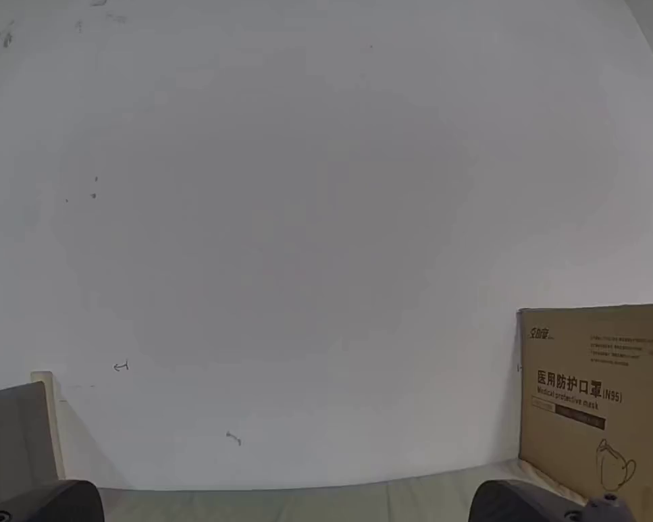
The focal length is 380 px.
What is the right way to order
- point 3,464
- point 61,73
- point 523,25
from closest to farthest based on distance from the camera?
point 3,464 → point 61,73 → point 523,25

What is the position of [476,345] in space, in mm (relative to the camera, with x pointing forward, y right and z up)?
(1136, 476, -252)

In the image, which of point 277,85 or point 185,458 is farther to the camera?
point 277,85

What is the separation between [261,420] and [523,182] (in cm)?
116.9

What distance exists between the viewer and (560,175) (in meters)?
1.27

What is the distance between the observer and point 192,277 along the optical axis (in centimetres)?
106.4

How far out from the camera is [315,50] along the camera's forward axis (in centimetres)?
124.0

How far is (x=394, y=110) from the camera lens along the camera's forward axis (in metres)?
1.23

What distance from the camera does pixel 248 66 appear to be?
47.28 inches

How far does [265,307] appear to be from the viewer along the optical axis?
3.533 ft

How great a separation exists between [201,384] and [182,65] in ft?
3.49

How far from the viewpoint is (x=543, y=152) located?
1273 mm

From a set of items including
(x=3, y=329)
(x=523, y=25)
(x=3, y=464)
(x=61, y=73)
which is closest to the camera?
(x=3, y=464)

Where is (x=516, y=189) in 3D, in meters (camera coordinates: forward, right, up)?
(1.236, 0.659, 0.262)

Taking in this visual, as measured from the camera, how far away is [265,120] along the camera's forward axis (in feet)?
3.85

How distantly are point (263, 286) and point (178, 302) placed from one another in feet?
0.82

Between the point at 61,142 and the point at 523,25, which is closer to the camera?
the point at 61,142

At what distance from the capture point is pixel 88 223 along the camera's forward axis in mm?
1050

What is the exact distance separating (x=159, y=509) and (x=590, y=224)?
1.72 metres

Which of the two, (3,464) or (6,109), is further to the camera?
(6,109)

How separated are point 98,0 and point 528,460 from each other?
2369mm

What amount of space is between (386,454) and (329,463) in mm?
177

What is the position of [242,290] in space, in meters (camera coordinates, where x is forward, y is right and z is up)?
(1.077, -0.241, -0.083)
